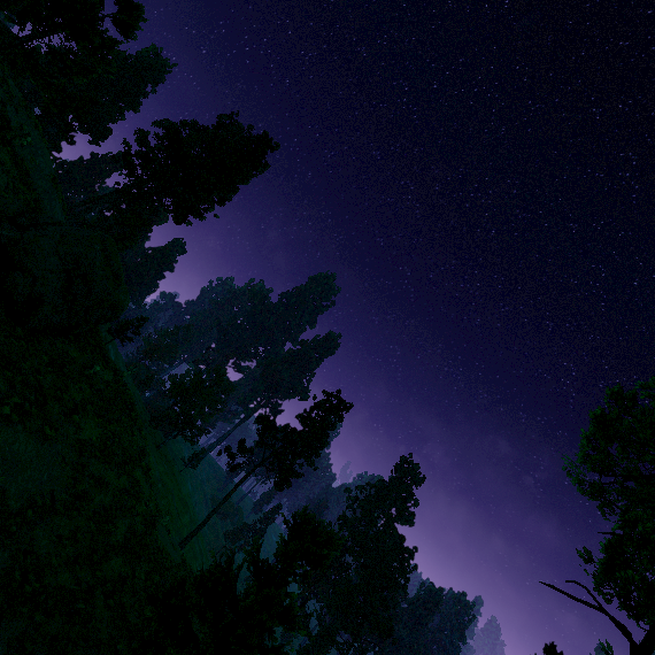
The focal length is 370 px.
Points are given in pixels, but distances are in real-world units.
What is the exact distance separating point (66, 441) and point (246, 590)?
25.7ft

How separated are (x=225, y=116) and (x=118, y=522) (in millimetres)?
60853

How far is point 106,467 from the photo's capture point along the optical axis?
14.3 meters

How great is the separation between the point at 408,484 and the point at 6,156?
243 ft

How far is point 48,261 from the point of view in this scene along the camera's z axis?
41.2ft

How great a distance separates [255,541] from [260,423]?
33061mm

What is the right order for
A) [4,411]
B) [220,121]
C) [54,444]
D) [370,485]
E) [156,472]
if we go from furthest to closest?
[370,485], [220,121], [156,472], [54,444], [4,411]

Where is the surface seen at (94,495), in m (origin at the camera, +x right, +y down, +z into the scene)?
(-8.39, 6.09, 13.50)

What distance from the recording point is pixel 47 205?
16153mm

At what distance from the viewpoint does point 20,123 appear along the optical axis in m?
15.2

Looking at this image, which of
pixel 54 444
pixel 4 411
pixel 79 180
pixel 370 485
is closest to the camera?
pixel 4 411

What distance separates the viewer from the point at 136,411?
18.0 metres

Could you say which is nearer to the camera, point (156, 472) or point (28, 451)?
point (28, 451)

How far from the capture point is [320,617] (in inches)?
2765

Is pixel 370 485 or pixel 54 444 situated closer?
pixel 54 444

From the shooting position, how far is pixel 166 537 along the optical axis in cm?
2992

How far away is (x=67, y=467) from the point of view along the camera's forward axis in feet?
41.2

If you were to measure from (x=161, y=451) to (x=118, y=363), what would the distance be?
21.6 m

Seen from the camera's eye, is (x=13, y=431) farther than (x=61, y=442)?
No

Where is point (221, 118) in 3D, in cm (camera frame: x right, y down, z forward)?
(-1666, -3275, 5844)

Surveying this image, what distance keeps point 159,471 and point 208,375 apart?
20.3m

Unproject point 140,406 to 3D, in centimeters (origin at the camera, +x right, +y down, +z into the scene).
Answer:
(-2994, 1268, 5990)

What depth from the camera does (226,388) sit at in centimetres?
7601
